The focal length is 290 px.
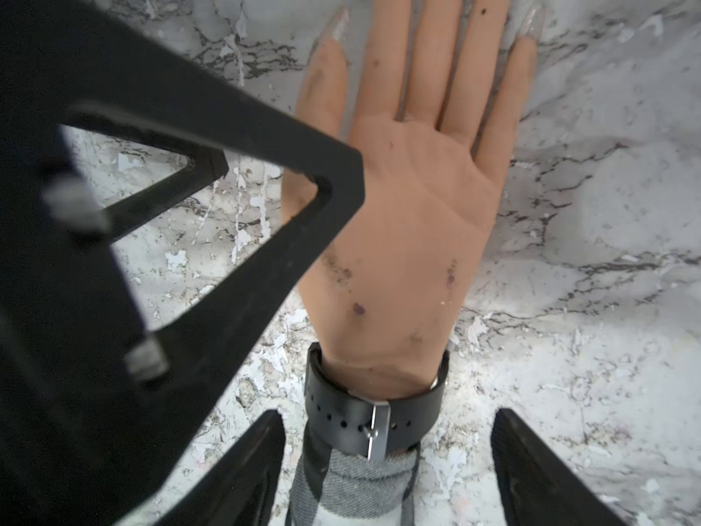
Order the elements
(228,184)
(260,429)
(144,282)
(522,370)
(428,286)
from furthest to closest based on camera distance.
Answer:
(144,282) → (228,184) → (522,370) → (428,286) → (260,429)

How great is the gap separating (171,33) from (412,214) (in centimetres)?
16.4

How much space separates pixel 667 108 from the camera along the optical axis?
108 millimetres

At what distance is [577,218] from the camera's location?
0.405 feet

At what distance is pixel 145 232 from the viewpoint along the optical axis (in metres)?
0.195

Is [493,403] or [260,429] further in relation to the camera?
[493,403]

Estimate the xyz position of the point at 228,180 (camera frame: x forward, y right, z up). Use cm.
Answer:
(17.2, -6.7, 4.3)

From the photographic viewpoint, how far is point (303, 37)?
0.484ft

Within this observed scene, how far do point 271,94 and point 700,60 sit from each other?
0.615 feet

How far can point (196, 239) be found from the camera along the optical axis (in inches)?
7.28

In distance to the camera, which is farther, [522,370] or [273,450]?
[522,370]

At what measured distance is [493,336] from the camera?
14.3 cm

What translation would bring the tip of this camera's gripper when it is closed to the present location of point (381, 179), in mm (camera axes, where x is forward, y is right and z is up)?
(14, 2, 79)

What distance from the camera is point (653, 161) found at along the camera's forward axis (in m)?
0.112

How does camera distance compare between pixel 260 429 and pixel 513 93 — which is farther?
pixel 513 93

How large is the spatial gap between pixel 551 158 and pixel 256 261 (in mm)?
132

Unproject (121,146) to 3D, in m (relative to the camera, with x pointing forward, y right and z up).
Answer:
(0.189, -0.135, 0.065)

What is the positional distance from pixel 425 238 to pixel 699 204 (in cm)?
11.9

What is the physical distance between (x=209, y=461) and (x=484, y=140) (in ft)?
0.815

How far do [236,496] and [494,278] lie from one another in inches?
4.95

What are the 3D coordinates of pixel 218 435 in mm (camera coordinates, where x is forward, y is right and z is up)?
(206, -86, -106)

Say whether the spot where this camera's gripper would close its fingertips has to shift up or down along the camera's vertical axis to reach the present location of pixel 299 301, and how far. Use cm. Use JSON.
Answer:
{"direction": "up", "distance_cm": 3.0}

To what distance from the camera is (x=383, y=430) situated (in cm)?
11.1

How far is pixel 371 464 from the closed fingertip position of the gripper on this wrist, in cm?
3.1

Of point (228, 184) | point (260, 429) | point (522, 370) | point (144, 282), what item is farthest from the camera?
point (144, 282)

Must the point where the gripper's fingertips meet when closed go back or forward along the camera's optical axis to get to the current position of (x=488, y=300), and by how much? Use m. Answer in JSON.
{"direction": "forward", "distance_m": 0.046}

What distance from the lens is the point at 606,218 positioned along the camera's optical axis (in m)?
0.120
